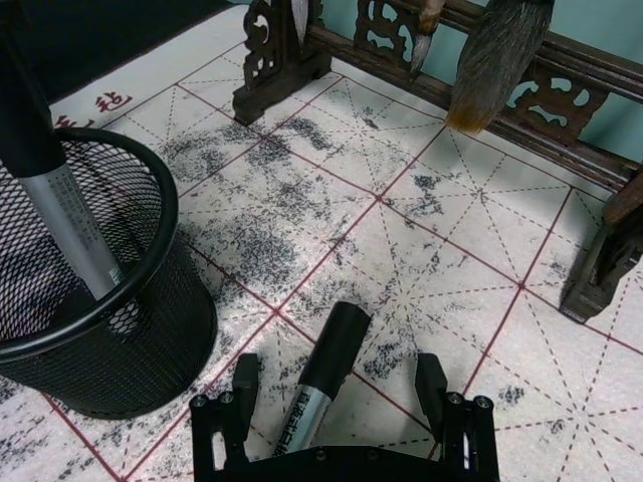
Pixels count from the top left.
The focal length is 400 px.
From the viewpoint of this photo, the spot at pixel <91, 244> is 156 millimetres away.
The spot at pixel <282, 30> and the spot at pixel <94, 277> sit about 203 millimetres from each other.
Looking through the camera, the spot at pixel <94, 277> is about 162 millimetres away.
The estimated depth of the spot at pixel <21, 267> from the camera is 200 millimetres.
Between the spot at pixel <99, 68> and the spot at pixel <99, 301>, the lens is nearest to the spot at pixel <99, 301>.
